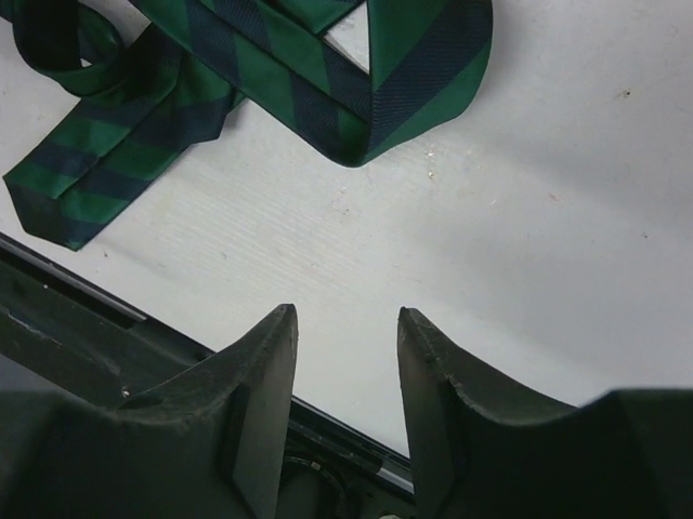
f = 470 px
Which is more close to camera, the spot at [413, 61] or the spot at [94, 239]?

The spot at [413, 61] is closer to the camera.

From this vantage point, how far off is the spot at [519, 49]?

Close to 19.7 cm.

I'd like the distance from the camera to the spot at [666, 173].

The spot at [666, 173] sits about 20.2 cm away.

What distance is the spot at [21, 199] from the camera at?

It's 34.4 cm away.

How far does the camera sit from the spot at [508, 77]?

The camera is 20.4 cm from the spot at [508, 77].

Can you tell how far the spot at [261, 452] is from the camera?

9.1 cm.

